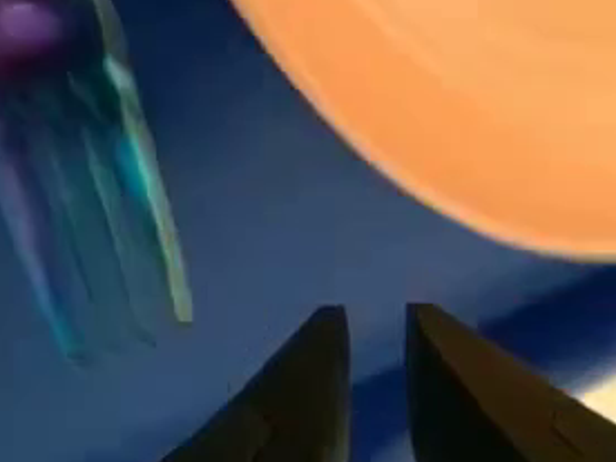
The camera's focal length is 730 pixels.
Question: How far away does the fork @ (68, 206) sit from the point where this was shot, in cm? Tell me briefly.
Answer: Along the camera's viewing axis, the fork @ (68, 206) is 13.3 cm out.

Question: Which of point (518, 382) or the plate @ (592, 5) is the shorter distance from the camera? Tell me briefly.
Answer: Out of point (518, 382) and the plate @ (592, 5), closest to the camera is point (518, 382).

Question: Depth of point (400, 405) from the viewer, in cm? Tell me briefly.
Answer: The depth of point (400, 405) is 18.7 cm.

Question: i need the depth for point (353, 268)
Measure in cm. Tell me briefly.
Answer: The depth of point (353, 268) is 17.1 cm.

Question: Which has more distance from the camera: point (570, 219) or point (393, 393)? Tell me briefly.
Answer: Comparing point (393, 393) with point (570, 219), the object at greater depth is point (393, 393).

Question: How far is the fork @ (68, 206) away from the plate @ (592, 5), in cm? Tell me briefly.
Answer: The plate @ (592, 5) lies at a distance from the fork @ (68, 206) of about 11.4 cm.

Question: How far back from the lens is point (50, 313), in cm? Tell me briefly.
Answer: Point (50, 313) is at a depth of 14.2 cm.

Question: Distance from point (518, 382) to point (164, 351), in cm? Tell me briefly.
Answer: Point (164, 351) and point (518, 382) are 9.7 cm apart.

